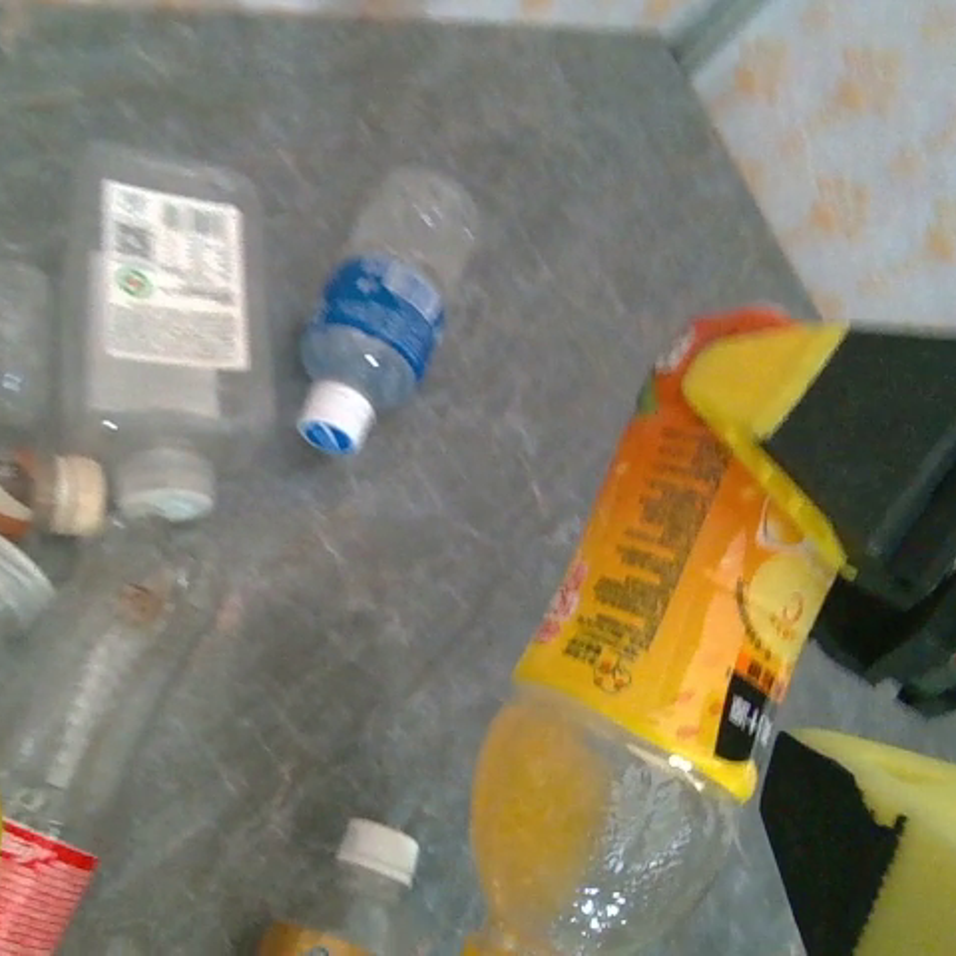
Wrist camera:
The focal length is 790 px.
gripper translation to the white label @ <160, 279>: 9 cm to the left, then 0 cm up, then 27 cm forward
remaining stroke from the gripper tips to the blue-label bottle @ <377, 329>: 29 cm
